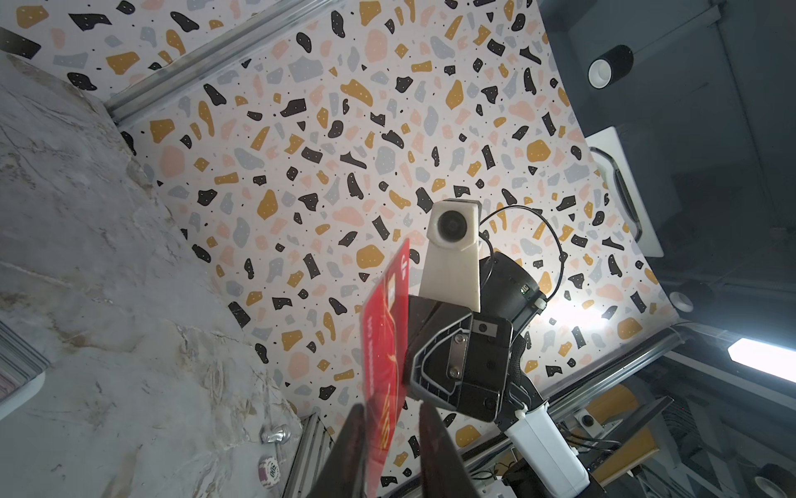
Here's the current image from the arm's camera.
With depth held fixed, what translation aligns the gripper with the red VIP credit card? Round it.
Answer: Approximately 0 centimetres left and 2 centimetres up.
